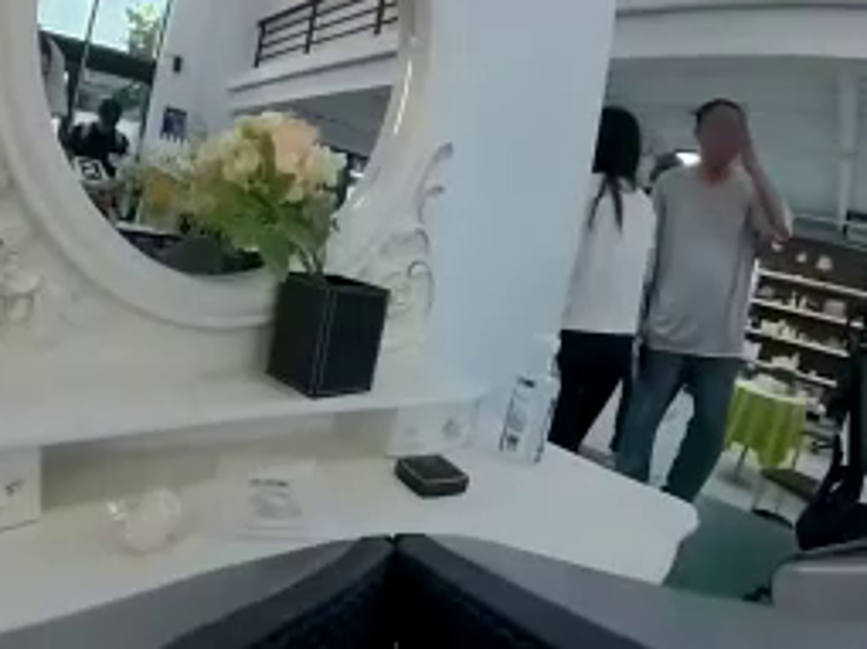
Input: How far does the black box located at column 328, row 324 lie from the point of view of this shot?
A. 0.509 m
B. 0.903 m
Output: A.
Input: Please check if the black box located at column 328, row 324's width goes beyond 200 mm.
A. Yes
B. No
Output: B.
